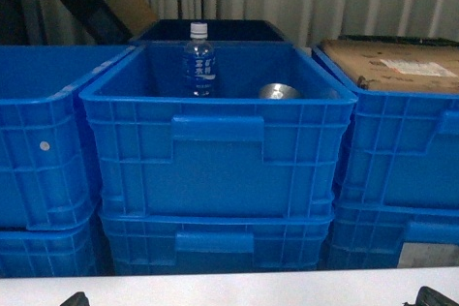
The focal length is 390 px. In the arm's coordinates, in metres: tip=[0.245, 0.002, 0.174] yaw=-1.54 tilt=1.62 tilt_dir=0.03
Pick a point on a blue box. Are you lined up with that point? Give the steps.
Blue box: at (232, 155)
Going straight down, the gripper lands: below the picture
Gap right in the picture ≈ 0.010 m
Gap up in the picture ≈ 0.367 m
Picture right, in the arm's axes = (cos(yaw), sin(yaw)) = (cos(-1.54), sin(-1.54)) = (0.031, -1.000)
Picture up, in the arm's axes = (-sin(yaw), cos(yaw)) = (1.000, 0.031)
Move = gap right × picture right + gap up × picture up = 0.010 × (0.031, -1.000) + 0.367 × (1.000, 0.031) = (0.367, 0.001) m
Target = tip + move = (0.245, 0.002) + (0.367, 0.001) = (0.612, 0.003) m
Distance to move = √(0.367² + 0.001²) = 0.367 m
Lined up (within 0.02 m)? 0.367 ≥ 0.02, so no
